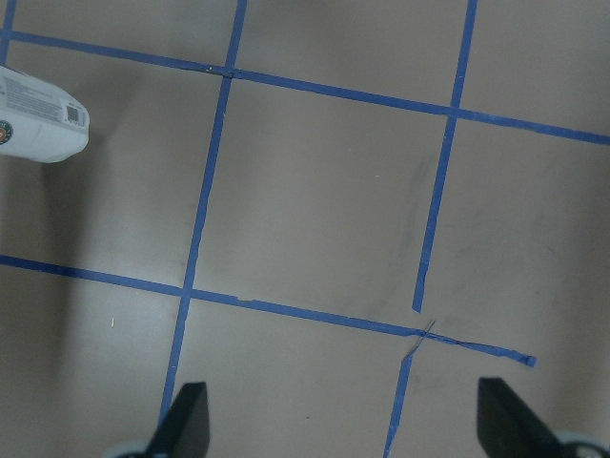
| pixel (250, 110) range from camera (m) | 0.469 |
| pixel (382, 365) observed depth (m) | 0.474 |
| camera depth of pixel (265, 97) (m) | 0.469 |
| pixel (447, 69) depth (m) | 0.467 |
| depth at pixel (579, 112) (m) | 0.467 |
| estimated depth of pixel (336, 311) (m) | 0.473 |
